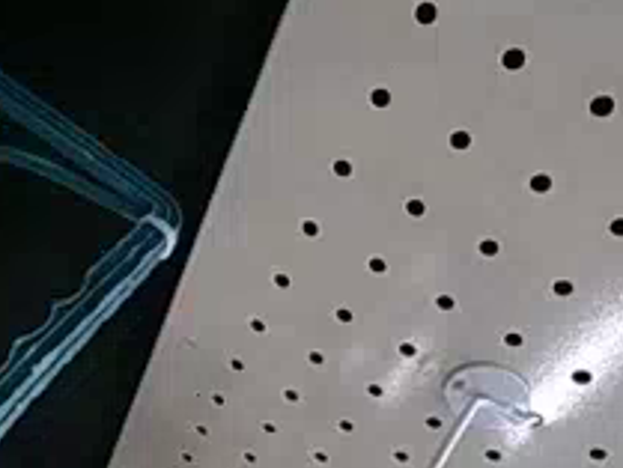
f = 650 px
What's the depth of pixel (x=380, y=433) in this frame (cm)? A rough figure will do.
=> 32 cm
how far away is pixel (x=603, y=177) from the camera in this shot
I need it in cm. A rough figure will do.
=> 22 cm
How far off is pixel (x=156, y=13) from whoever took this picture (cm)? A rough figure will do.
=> 27 cm
